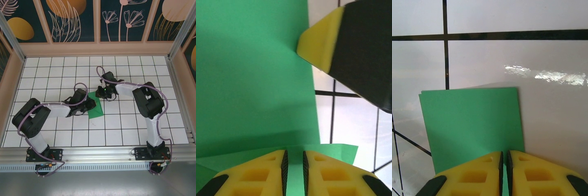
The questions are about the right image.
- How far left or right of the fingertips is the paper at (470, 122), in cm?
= left 2.4
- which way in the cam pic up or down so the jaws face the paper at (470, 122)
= up
